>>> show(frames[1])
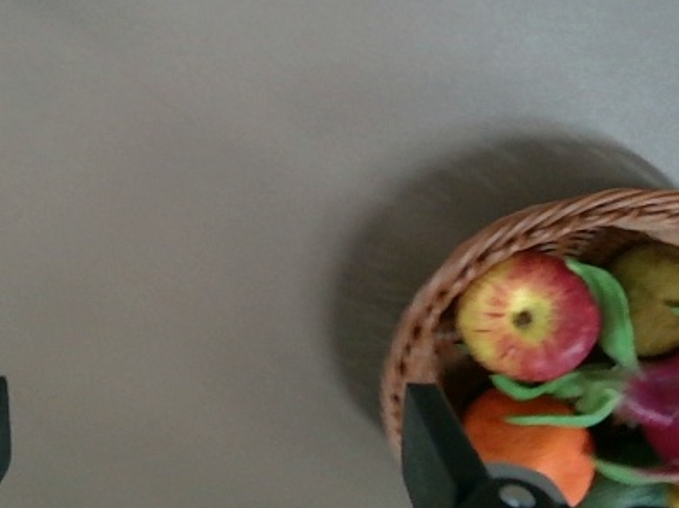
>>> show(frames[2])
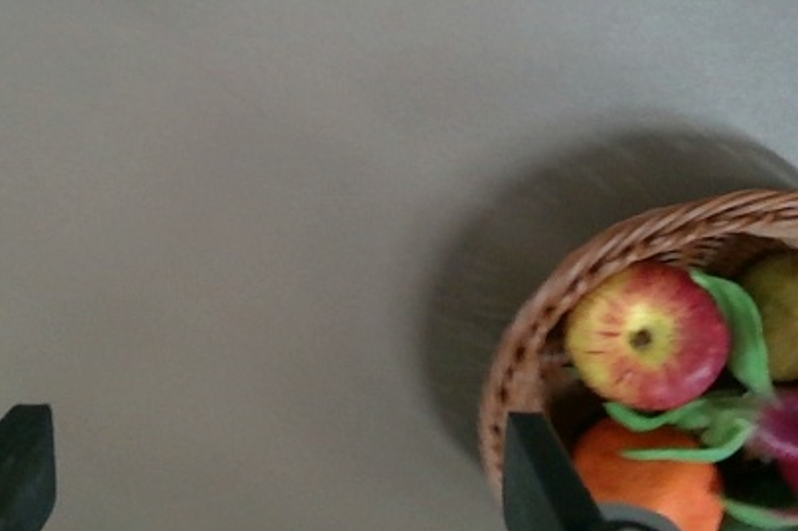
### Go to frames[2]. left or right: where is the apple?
right

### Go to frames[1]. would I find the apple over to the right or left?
right

